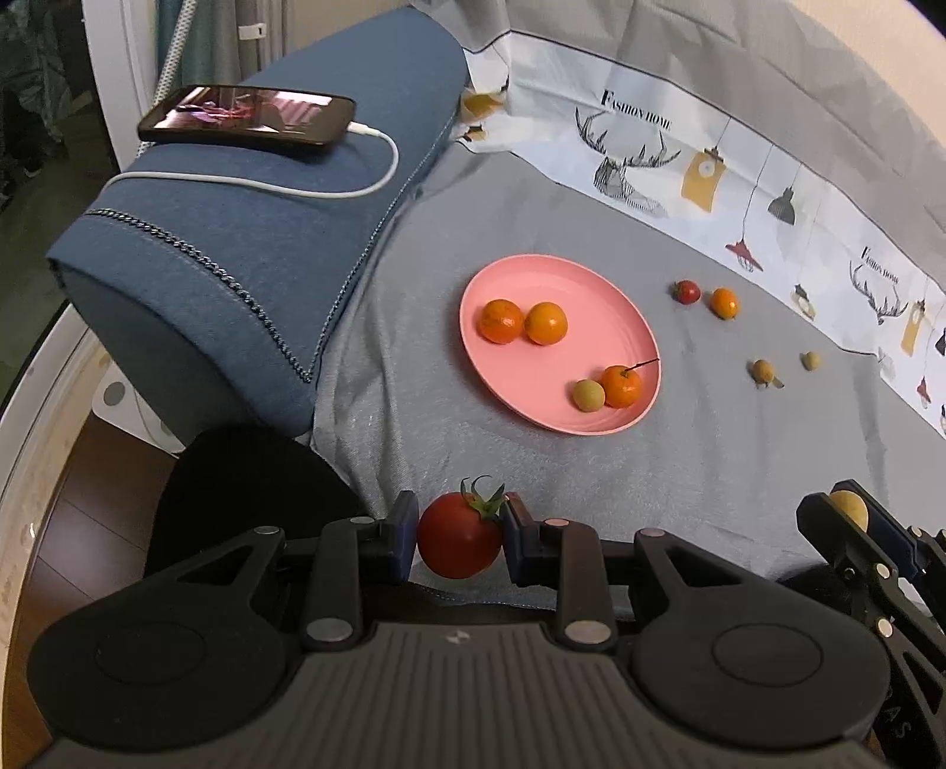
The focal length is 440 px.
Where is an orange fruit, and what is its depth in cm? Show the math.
Location: (547, 324)
Edge pixels: (546, 301), (546, 345)
Size in the image = 345 - 301 = 44 px
True size: about 3.9 cm
Depth = focal length * true size / size in the image = 440 * 3.9 / 44 = 39.0 cm
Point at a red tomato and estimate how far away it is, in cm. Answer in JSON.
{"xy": [458, 532], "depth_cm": 13.6}
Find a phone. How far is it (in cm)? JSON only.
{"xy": [244, 116], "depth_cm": 23.7}
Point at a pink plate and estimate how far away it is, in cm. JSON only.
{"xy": [530, 377], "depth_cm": 38.1}
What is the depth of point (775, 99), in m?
0.46
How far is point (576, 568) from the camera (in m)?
0.08
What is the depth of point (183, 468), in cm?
24.2
